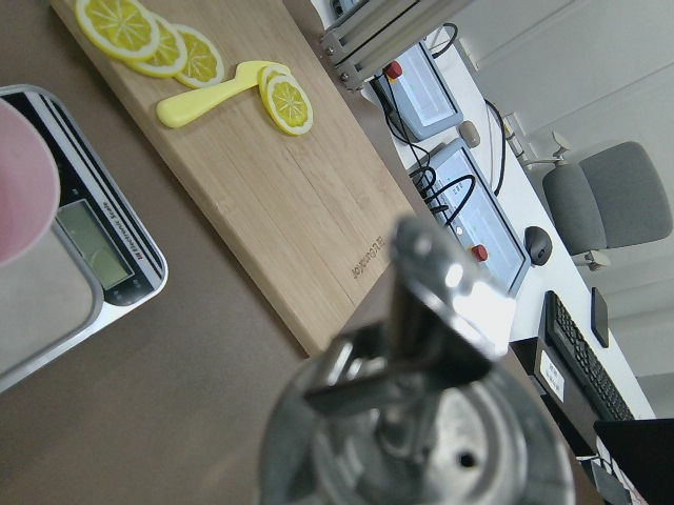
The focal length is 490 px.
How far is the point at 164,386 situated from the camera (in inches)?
12.35

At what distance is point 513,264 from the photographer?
92.9 centimetres

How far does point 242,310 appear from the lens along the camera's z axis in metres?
0.38

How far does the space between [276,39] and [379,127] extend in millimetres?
166

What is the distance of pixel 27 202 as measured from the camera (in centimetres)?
18.4

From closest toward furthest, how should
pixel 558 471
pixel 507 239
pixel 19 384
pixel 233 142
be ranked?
pixel 558 471
pixel 19 384
pixel 233 142
pixel 507 239

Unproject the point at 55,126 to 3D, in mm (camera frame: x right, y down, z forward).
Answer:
(-171, -75, 294)

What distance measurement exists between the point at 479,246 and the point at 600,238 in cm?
149.5

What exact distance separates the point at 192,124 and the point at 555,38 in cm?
221.6

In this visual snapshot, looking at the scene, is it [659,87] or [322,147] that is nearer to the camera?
[322,147]

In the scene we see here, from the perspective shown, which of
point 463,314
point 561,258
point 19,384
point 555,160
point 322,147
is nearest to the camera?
point 463,314

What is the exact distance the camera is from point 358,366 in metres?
0.21

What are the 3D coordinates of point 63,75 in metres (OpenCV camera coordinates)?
(-0.187, -0.120, 0.331)

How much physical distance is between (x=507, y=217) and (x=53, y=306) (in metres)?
0.88

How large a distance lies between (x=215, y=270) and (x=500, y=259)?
2.180 ft

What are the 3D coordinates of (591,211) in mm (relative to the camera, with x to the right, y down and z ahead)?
(1076, -166, 2069)

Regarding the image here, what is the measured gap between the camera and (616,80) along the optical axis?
6.823 feet

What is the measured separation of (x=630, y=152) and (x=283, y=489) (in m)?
2.28

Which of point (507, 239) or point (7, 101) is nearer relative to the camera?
point (7, 101)

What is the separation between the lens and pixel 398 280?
163mm

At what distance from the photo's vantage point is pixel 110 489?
273 millimetres

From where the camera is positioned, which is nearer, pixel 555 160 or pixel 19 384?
pixel 19 384

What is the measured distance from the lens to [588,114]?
2.19 metres
